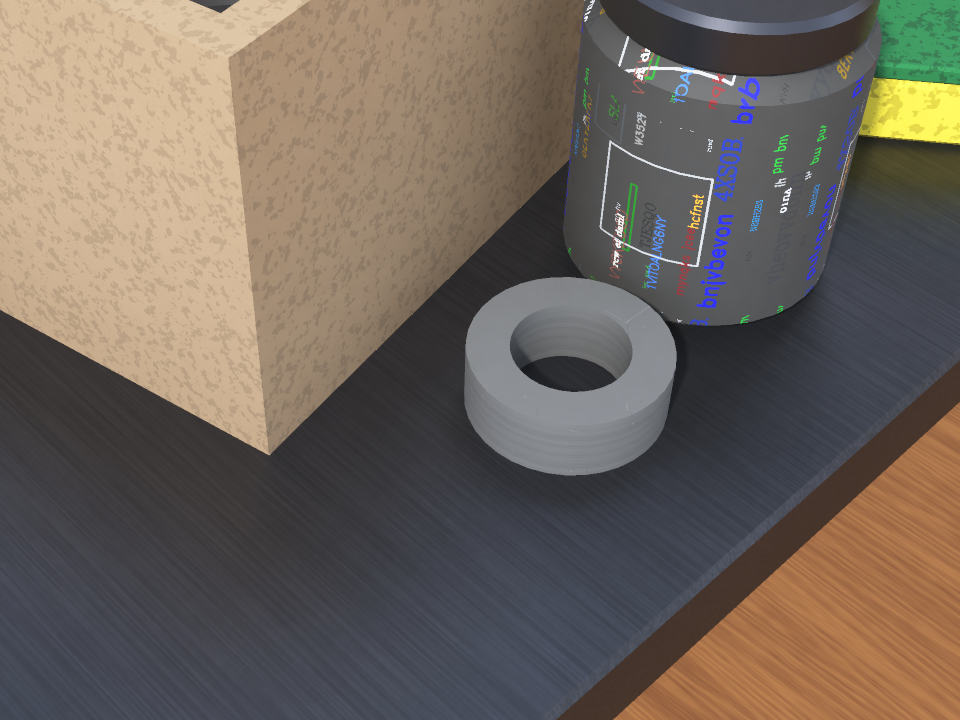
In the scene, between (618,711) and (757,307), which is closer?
(618,711)

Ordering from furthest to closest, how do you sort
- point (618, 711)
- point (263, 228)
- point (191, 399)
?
point (191, 399)
point (618, 711)
point (263, 228)

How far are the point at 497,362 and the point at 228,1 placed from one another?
0.679ft

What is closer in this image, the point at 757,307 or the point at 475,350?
the point at 475,350

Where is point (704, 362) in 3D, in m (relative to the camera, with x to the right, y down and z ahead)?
(0.062, 0.001, 0.412)

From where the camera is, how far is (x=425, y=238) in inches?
16.11

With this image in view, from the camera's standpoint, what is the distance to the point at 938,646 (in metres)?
1.234

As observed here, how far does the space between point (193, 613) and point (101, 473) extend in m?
0.051

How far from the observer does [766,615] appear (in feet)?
4.102

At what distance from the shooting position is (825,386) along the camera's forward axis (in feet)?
1.335

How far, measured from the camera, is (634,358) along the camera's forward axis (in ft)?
1.264

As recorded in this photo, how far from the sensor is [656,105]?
0.370 metres

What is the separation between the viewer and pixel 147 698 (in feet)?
1.087

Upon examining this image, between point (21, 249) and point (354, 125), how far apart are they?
102 mm

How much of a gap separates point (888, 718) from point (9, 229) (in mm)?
967

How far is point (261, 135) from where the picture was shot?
0.320 m

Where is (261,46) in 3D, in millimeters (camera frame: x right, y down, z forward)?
(-45, -64, 306)

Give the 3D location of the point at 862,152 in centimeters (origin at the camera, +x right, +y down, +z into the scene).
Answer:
(12.4, -6.7, 48.3)

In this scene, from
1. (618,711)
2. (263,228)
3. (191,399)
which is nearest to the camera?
(263,228)

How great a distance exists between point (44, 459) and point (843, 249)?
0.238m

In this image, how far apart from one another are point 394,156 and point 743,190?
0.089 m

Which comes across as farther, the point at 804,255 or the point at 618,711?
the point at 804,255

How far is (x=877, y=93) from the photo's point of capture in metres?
0.475
